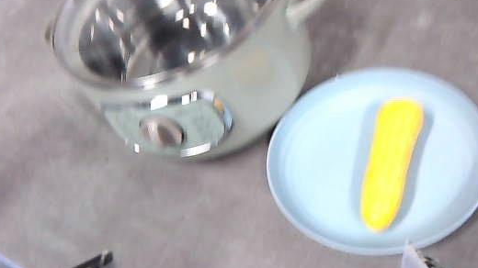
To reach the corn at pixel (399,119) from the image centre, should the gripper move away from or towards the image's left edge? Away from.
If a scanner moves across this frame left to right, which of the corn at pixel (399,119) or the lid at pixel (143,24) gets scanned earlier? The lid.
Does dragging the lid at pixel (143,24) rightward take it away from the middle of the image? No.
